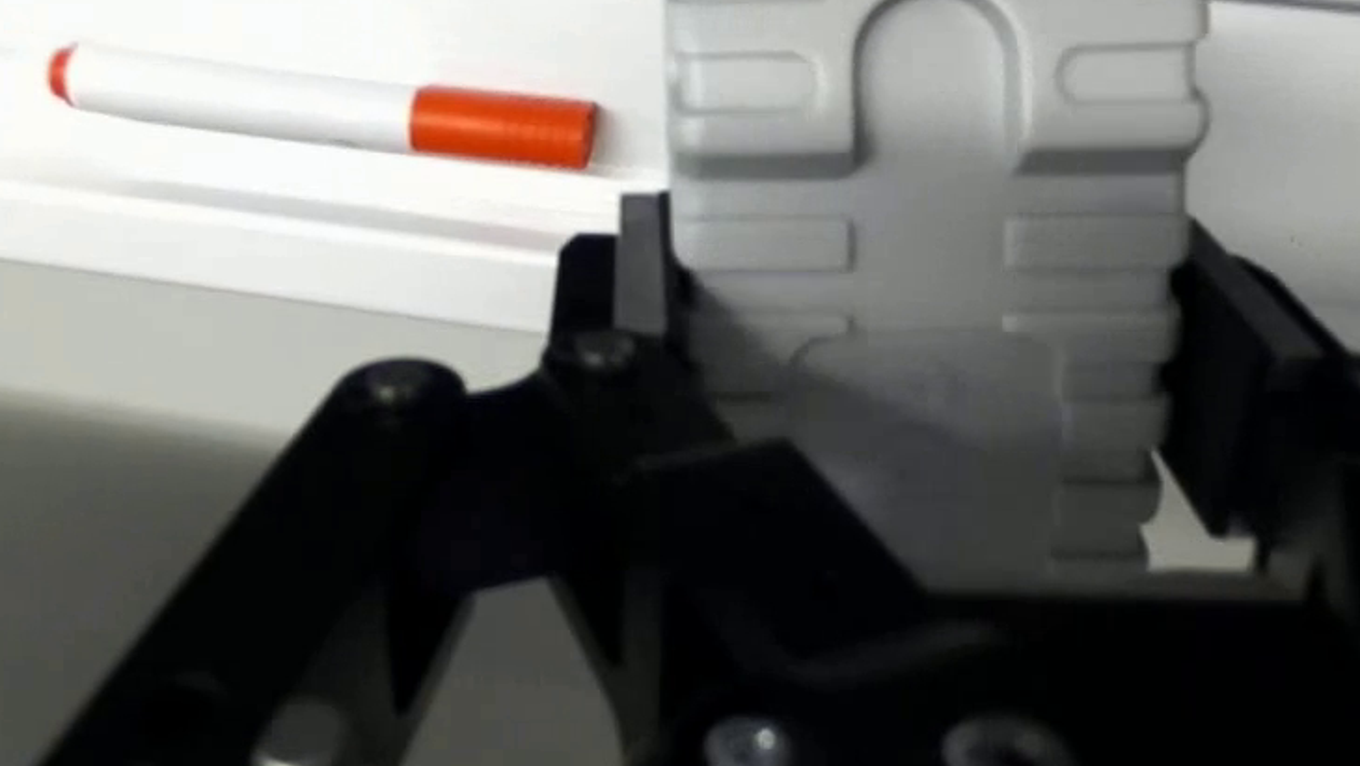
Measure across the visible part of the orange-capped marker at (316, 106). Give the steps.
Actual size: about 13.7 cm
Edges: (48, 76), (594, 138)
Apparent size = sqrt((594 - 48)^2 + (138 - 76)^2) = 550 px
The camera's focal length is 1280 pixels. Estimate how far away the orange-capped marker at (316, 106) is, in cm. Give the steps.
Depth = focal length * actual size / apparent size = 1280 * 13.7 / 550 = 31.9 cm
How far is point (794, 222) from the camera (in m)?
0.153
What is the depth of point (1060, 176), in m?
0.150
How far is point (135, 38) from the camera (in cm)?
32.1
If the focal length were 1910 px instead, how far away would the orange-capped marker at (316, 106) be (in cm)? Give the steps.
Depth = focal length * actual size / apparent size = 1910 * 13.7 / 550 = 47.6 cm
